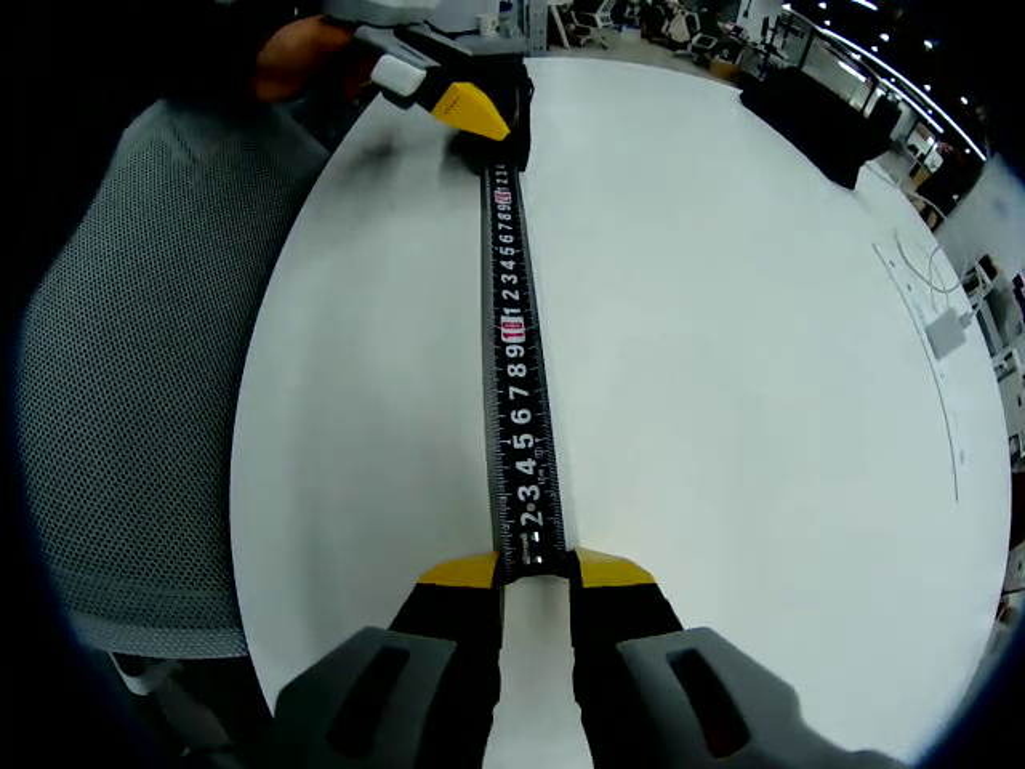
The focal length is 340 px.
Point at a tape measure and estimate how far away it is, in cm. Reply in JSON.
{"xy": [521, 441], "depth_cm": 13.0}
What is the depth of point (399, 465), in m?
0.14
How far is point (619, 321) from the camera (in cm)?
16.0
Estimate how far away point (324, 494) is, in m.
0.13
